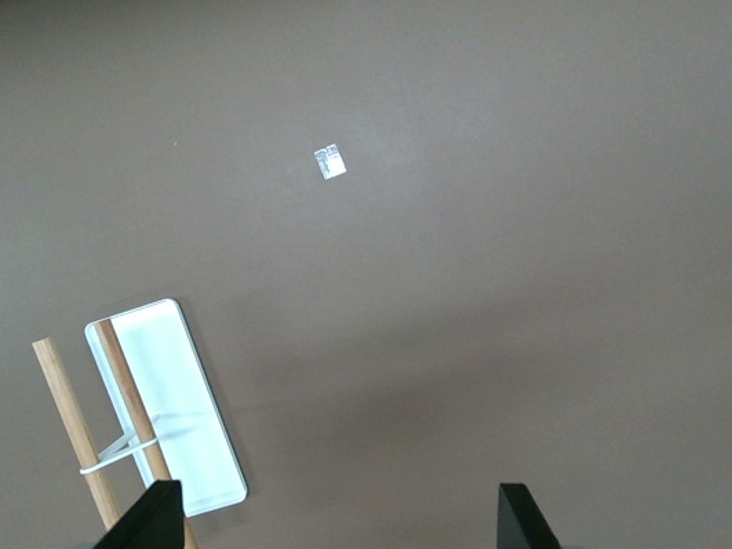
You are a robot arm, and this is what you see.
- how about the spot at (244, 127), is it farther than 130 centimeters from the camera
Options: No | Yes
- No
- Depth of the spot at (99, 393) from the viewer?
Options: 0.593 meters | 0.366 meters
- 0.593 meters
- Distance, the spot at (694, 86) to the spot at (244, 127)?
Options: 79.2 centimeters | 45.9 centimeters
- 45.9 centimeters
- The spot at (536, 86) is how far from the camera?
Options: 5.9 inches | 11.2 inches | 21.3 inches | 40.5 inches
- 21.3 inches
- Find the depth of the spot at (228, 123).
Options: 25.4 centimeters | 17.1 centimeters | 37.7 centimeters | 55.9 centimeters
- 55.9 centimeters
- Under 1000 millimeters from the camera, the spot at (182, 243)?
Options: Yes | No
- Yes
